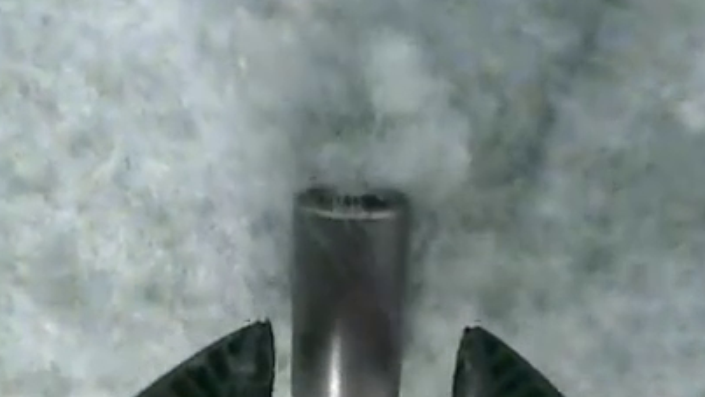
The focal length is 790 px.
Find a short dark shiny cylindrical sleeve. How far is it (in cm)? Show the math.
Position in the image: (350, 296)
Edge pixels: (293, 303), (405, 309)
Size in the image = sqrt((405 - 293)^2 + (309 - 303)^2) = 112 px
Actual size: about 1.8 cm
Depth = focal length * actual size / size in the image = 790 * 1.8 / 112 = 12.7 cm
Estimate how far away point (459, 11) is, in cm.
12.0
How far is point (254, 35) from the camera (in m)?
0.122
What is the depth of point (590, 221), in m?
0.128
